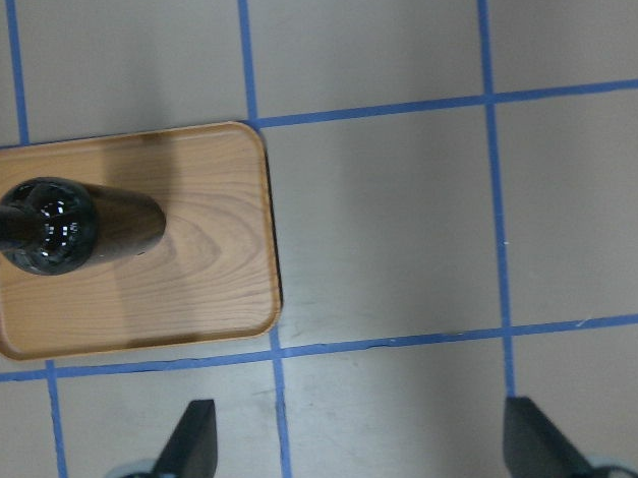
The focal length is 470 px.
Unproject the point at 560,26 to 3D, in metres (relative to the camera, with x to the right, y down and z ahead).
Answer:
(0.245, -0.215, 0.473)

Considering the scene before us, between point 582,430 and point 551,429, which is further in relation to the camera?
point 582,430

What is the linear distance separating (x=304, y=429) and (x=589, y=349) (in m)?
0.31

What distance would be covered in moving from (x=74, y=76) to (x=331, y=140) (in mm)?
275

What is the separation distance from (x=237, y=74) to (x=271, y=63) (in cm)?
3.6

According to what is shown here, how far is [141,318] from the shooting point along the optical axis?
49.7cm

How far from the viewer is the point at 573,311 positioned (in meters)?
0.49

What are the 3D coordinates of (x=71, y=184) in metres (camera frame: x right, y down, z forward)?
(-0.178, -0.039, 0.340)

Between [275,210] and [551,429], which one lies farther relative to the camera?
[275,210]

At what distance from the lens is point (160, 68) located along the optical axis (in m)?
0.49

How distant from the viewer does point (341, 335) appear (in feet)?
1.62

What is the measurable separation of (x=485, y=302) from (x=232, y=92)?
34.2 centimetres

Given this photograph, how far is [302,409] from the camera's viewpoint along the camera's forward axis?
500mm

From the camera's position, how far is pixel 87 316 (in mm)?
499

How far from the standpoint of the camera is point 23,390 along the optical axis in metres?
0.51

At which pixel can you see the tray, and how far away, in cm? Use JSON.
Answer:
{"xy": [196, 290], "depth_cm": 49.4}

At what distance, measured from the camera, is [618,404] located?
0.49 meters

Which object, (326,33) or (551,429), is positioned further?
(326,33)
